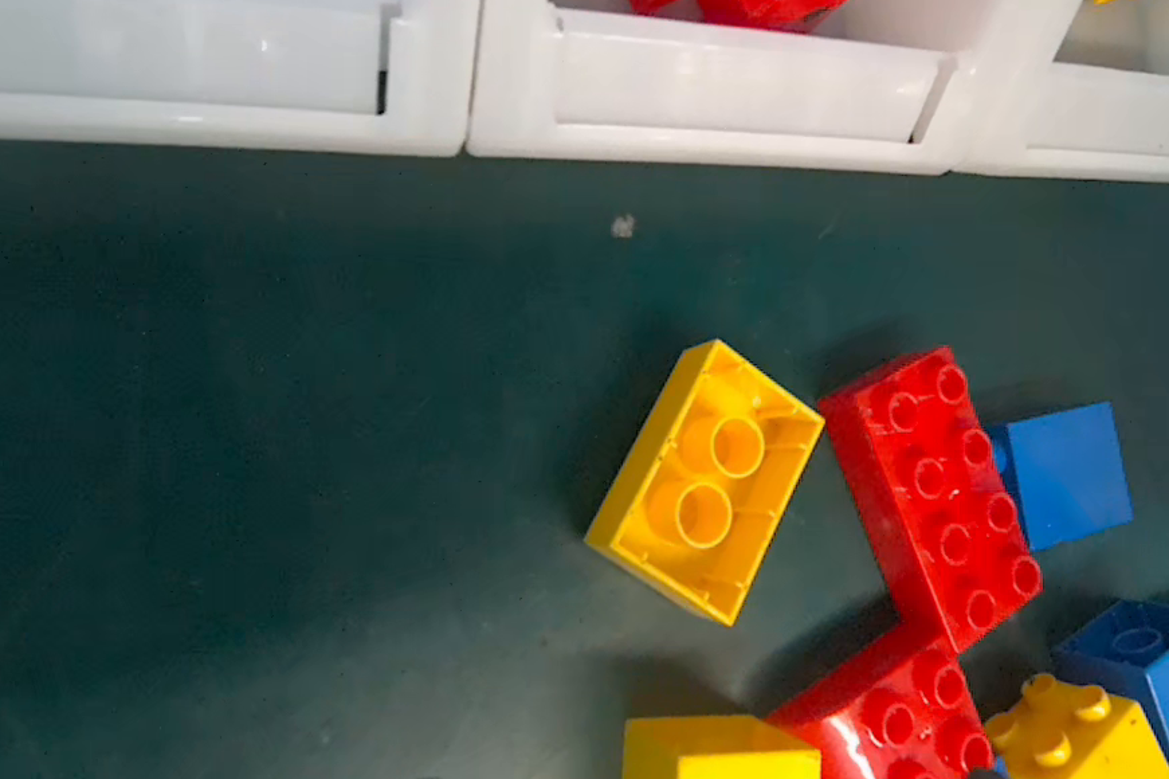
Sliding the yellow lego at (686,524) toward the yellow brick at (1081,754)? Push it left or right, as the camera sees it?
(A) left
(B) right
Answer: (B) right
In pixel coordinates, is x of the yellow brick at (1081,754) minus x of the yellow lego at (686,524) negative or positive?
(A) negative
(B) positive
Answer: (B) positive
